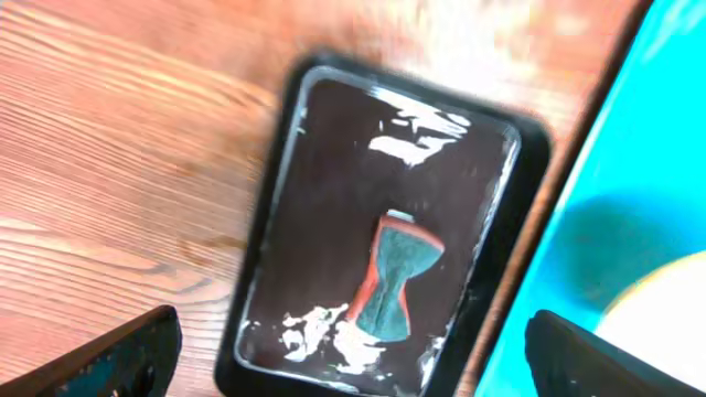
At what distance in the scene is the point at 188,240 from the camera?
0.955 ft

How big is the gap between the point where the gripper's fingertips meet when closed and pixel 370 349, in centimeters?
23.8

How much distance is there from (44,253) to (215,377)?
0.17m

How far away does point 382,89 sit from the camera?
26.7 centimetres

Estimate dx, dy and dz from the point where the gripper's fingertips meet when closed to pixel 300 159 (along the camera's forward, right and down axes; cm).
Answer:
(18.1, -4.1, -6.5)

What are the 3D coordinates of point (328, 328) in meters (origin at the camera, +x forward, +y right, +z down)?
(0.307, -0.023, 0.110)

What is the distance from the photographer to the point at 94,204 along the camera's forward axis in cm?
28.2

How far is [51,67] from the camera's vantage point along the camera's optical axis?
0.855 feet

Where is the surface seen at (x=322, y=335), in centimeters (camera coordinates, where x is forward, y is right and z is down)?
(30.9, -2.8, 11.8)

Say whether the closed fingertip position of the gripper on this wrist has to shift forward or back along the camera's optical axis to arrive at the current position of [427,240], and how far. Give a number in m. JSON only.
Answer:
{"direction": "forward", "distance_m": 0.181}

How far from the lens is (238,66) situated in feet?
0.87

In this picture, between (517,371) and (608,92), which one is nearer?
(608,92)

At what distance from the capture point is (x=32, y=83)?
0.861ft

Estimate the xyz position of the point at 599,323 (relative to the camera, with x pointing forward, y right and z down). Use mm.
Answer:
(311, 214, 109)

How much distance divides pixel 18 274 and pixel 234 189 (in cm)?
19.5

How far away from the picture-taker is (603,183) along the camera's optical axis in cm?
28.7

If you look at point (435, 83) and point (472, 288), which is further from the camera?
point (472, 288)

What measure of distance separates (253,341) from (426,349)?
151mm

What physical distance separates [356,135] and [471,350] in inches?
7.83

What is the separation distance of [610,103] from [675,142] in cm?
6.7

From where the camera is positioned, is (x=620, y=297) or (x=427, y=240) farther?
(x=620, y=297)

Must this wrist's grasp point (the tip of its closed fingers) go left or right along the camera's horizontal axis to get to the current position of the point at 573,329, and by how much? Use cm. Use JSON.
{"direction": "right", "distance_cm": 5.0}

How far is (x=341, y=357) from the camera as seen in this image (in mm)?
314

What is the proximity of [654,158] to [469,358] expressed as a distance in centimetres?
22.0

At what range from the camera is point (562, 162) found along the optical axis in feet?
0.94
